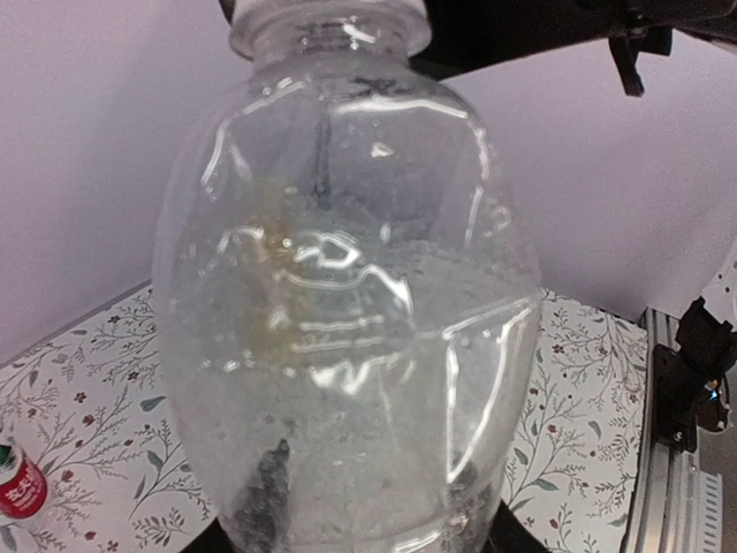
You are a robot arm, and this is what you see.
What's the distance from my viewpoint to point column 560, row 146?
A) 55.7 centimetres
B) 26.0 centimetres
A
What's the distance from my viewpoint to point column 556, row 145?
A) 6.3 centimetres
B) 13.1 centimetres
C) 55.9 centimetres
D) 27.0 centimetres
C
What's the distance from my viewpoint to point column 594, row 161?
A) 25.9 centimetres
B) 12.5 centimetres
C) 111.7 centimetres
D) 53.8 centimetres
D
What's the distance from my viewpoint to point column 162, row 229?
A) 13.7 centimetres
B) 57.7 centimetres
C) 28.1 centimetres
B
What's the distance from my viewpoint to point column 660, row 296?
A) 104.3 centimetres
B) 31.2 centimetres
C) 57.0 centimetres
C
